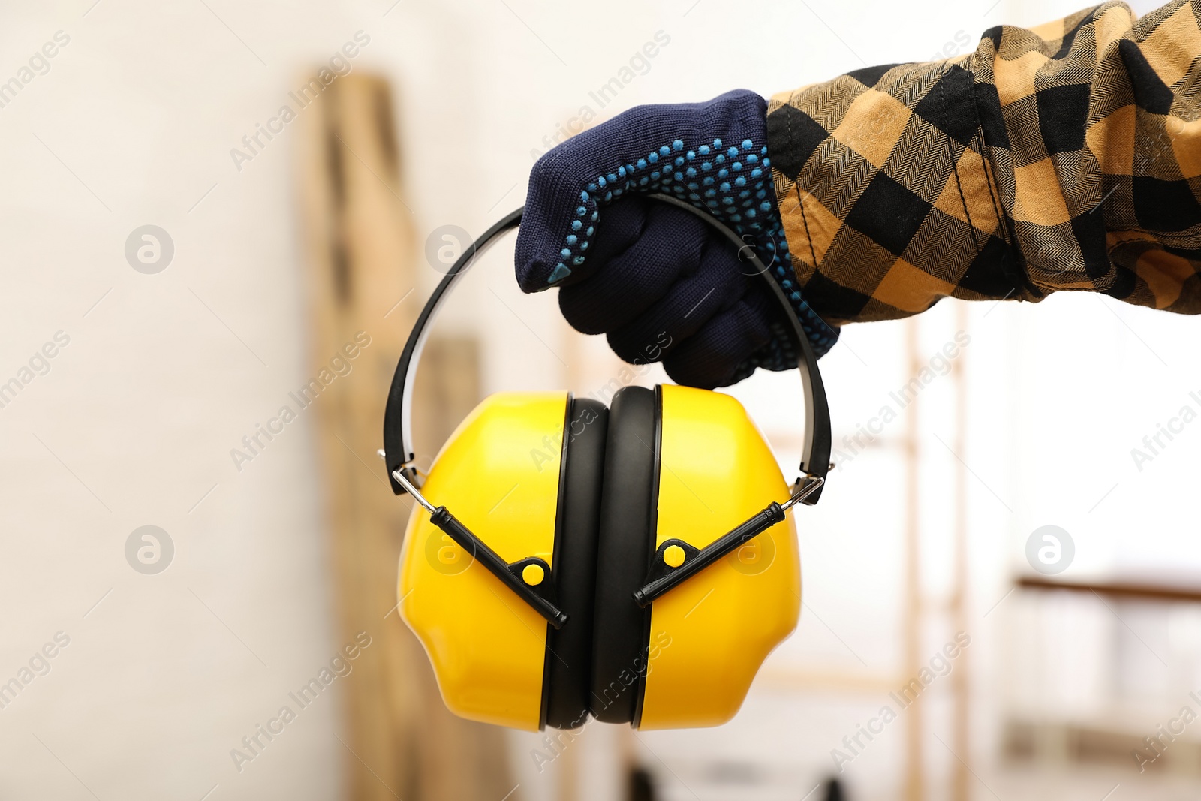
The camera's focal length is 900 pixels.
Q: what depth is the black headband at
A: approximately 304 mm
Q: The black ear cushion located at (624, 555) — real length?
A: approximately 101 mm
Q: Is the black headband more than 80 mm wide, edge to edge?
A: yes
